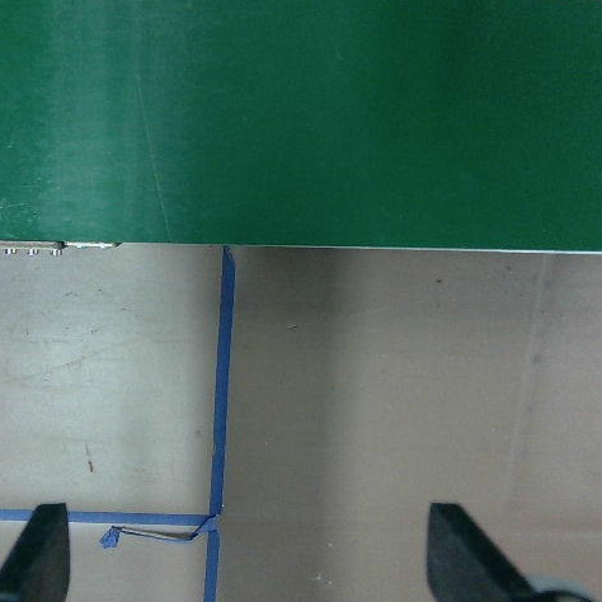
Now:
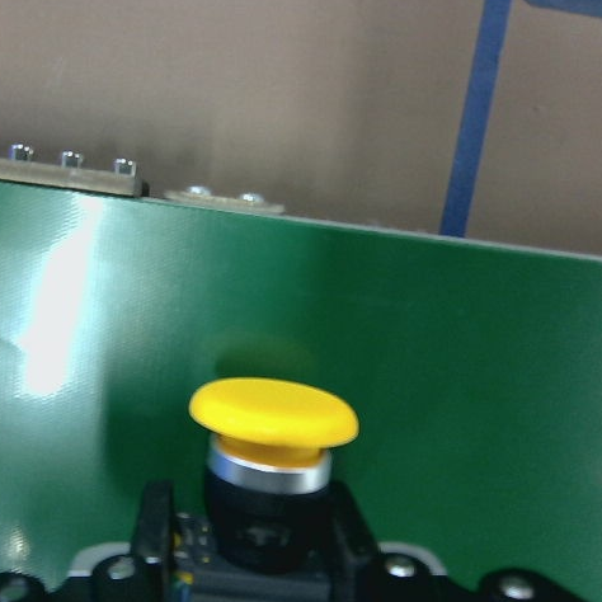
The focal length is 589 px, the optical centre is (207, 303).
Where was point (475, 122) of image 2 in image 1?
out of view
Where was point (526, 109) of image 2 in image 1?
out of view
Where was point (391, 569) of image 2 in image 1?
on the gripper
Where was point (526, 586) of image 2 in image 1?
on the gripper
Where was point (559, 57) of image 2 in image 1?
out of view
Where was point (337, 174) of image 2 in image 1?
out of view
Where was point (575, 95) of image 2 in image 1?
out of view
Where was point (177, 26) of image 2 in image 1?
out of view
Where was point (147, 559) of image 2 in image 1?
on the gripper
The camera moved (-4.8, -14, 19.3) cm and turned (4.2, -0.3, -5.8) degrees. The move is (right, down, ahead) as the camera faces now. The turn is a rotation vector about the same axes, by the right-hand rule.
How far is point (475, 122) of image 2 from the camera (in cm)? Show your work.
Match in image 1: out of view, so can't triangulate
Depth by eye ≈ 22.2 cm
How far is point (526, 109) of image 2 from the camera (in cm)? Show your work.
Match in image 1: out of view, so can't triangulate
Depth by eye ≈ 22.1 cm
